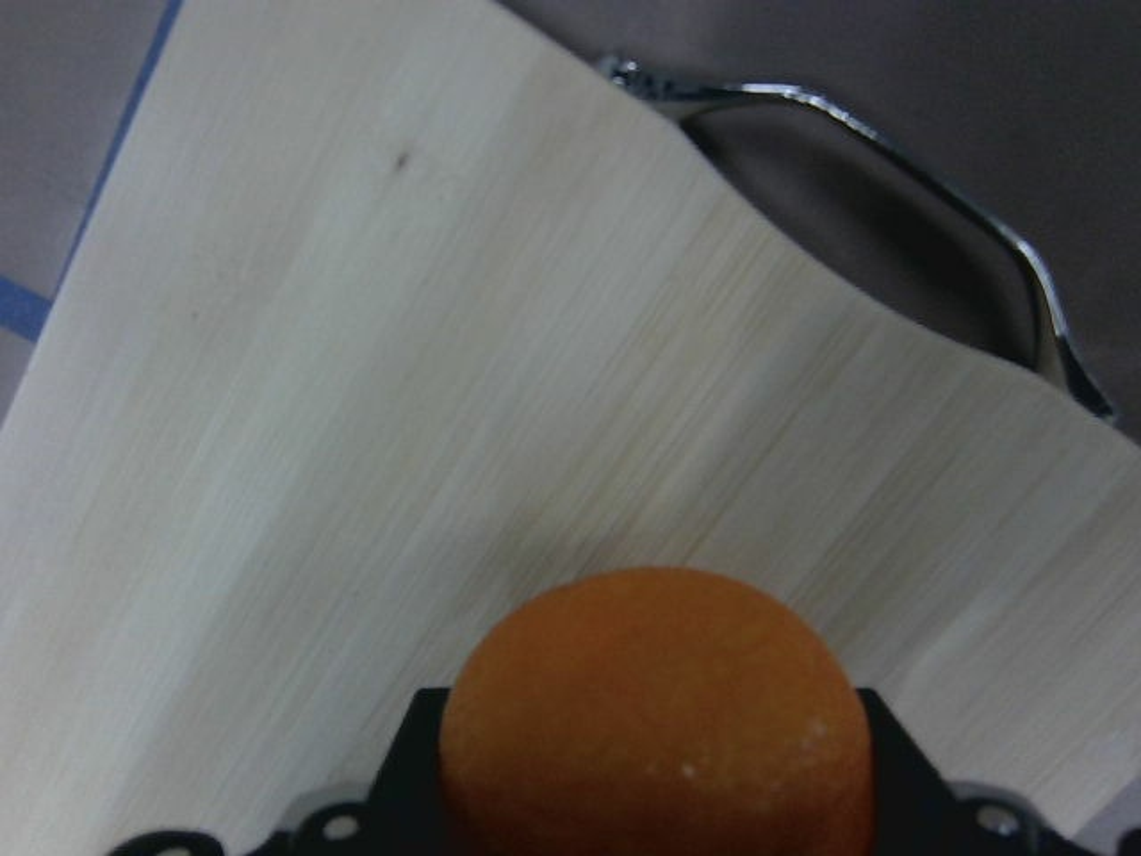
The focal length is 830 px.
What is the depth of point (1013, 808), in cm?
10.6
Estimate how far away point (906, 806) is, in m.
0.117
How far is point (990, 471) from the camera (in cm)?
15.9
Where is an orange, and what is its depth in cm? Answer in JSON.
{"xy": [651, 712], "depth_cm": 11.9}
